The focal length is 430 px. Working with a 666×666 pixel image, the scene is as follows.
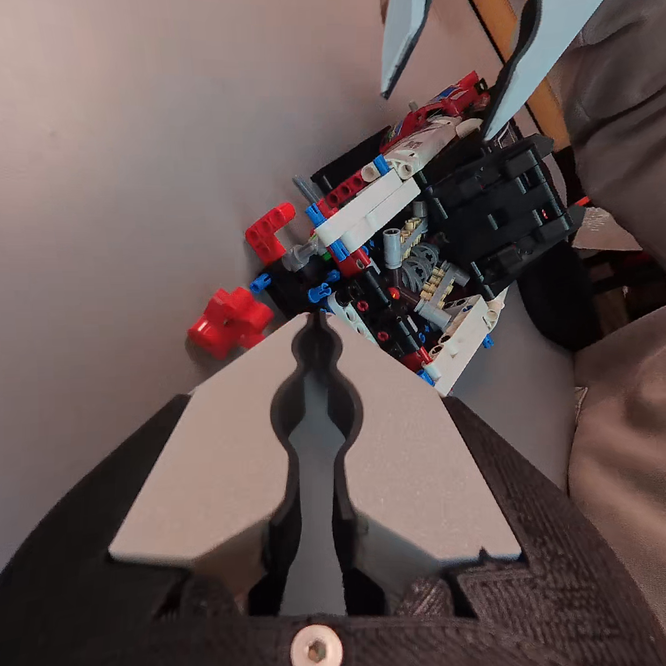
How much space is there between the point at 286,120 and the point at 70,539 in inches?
8.39

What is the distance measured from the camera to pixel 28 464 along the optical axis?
10.4cm

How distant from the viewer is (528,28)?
0.179 metres

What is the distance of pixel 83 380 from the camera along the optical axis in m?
0.119

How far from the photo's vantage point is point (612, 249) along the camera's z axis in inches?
65.55

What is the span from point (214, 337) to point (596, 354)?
1.354ft

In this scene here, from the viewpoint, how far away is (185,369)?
0.142 m

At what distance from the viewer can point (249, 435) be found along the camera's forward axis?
84 mm

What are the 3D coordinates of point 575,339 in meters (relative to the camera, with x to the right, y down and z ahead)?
(0.234, 0.009, 0.431)

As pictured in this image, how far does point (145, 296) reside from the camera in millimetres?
140

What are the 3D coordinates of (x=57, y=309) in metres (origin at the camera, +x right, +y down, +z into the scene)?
(-0.078, -0.006, 0.120)

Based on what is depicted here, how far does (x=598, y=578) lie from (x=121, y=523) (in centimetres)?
7.2

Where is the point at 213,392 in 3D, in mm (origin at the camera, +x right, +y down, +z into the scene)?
(-27, 14, 95)

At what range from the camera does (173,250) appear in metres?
0.154

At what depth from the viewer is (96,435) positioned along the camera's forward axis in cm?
11.7

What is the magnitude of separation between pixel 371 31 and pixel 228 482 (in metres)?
0.357
